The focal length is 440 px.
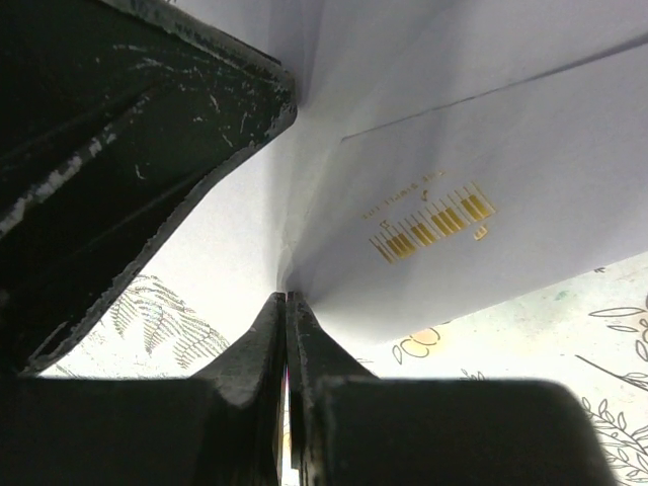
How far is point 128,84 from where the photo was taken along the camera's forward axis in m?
0.065

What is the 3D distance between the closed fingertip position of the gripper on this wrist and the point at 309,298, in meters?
0.008

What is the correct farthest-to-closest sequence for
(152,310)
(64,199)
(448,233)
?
(152,310)
(448,233)
(64,199)

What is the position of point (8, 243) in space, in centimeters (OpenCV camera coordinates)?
(-4.7, 0.0, 6.1)

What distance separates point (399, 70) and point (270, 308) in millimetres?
69

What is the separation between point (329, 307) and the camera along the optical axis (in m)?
0.146

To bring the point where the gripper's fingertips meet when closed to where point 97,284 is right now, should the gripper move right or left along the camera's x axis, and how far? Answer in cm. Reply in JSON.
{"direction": "left", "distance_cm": 2.5}

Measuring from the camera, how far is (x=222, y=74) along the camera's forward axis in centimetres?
7.8

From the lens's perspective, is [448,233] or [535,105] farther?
[448,233]

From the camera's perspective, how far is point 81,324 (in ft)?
0.218

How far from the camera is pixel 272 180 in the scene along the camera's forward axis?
0.124 metres

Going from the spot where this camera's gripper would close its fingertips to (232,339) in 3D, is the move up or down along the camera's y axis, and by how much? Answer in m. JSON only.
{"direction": "down", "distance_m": 0.021}

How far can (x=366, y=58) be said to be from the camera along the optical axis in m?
0.094

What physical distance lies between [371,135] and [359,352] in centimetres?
8.2

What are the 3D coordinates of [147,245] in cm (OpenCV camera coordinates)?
(-3.2, 0.0, 7.6)

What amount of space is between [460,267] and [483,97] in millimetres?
45

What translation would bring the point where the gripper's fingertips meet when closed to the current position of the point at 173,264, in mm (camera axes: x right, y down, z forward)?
(-47, -11, 20)

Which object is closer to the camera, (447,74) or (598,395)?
(447,74)

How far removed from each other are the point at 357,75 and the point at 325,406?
8.1 cm

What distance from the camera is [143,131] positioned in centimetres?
7.1

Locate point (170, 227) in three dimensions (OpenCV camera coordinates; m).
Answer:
(-0.029, -0.003, 0.080)

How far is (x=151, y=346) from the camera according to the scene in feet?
0.726

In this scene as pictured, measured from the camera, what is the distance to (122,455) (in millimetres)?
29

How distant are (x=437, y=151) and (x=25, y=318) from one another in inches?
3.41

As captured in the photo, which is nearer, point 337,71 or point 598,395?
point 337,71

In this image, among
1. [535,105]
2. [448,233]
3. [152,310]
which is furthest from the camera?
[152,310]

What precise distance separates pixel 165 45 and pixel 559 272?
0.099m
